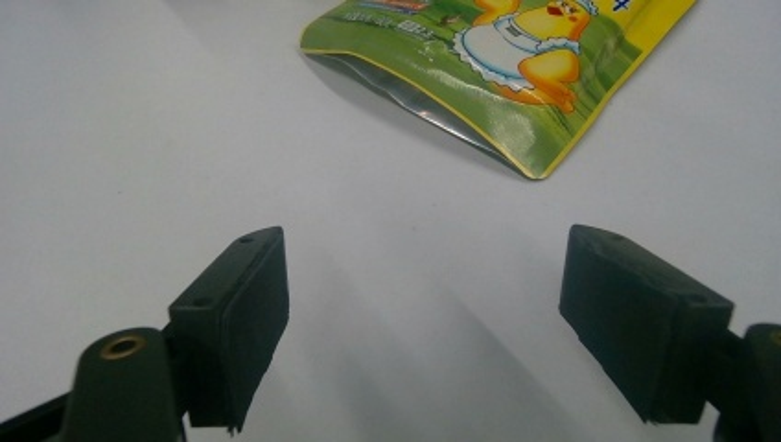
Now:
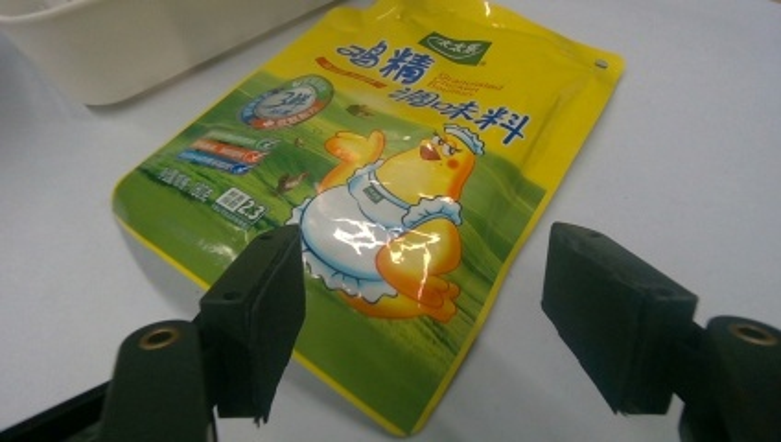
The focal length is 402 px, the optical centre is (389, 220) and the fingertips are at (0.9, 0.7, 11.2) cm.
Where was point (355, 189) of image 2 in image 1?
[499, 27]
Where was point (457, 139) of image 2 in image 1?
[576, 3]
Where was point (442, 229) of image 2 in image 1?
[566, 56]
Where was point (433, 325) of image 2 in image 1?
[558, 112]
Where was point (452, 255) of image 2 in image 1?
[572, 72]
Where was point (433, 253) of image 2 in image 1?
[559, 68]
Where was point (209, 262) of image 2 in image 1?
[396, 60]
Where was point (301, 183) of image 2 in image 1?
[458, 20]
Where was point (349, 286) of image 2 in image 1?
[499, 79]
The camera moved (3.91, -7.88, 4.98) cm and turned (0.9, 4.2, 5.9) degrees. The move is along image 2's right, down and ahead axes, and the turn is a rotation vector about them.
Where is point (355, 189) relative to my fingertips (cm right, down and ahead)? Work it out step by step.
In image 1: (499, 27)
Lens distortion: small
Corrected for the turn = (499, 27) rotated by (-0.9, -4.2, -5.9) degrees = (448, 29)
Disparity in y = 29 - 189 = -160 px
Pixels from centre = 29 - 220 = -191 px
Depth = (focal length · move down - pixels from centre · move ahead) / disparity = (402 · (-7.88) - (-191) · 4.98) / (-160) = (-3167.76 - (-951.18)) / (-160) = -2216.58 / (-160) = 13.9 cm
Right of the camera = (x - centre x) · depth / focal length = (355 - 389) · 13.9 / 402 = -1.2 cm
Down from the camera = (y - centre y) · depth / focal length = (189 - 220) · 13.9 / 402 = -1.1 cm
Offset = (right, down, depth) - fingertips = (-1.2, -1.1, 13.9) - (0.9, 0.7, 11.2) = (-2.1, -1.8, 2.7) cm
Between the fingers? no
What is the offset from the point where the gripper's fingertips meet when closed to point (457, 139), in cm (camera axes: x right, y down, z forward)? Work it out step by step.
In image 1: (576, 3)
Lens distortion: small
Corrected for the turn = (576, 3) rotated by (-0.9, -4.2, -5.9) degrees = (518, 1)
Disparity in y = 1 - 139 = -138 px
Pixels from centre = 1 - 220 = -219 px
Depth = (focal length · move down - pixels from centre · move ahead) / disparity = (402 · (-7.88) - (-219) · 4.98) / (-138) = (-3167.76 - (-1090.62)) / (-138) = -2077.14 / (-138) = 15.1 cm
Right of the camera = (x - centre x) · depth / focal length = (457 - 389) · 15.1 / 402 = 2.6 cm
Down from the camera = (y - centre y) · depth / focal length = (139 - 220) · 15.1 / 402 = -3.0 cm
Offset = (right, down, depth) - fingertips = (2.6, -3.0, 15.1) - (0.9, 0.7, 11.2) = (1.7, -3.7, 3.9) cm
Between the fingers? no
